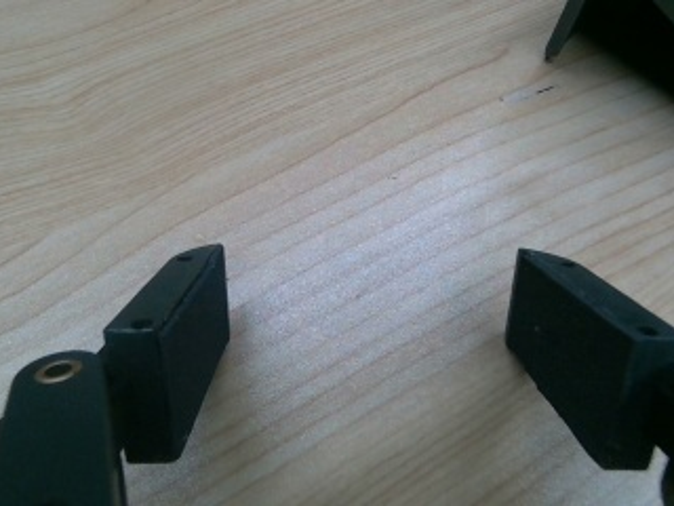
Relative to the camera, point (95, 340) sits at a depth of 106 millimeters.
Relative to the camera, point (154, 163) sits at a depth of 132 millimeters.
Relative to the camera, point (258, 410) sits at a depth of 100 millimeters.
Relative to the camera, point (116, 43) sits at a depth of 157 millimeters.
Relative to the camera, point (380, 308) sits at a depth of 112 millimeters.
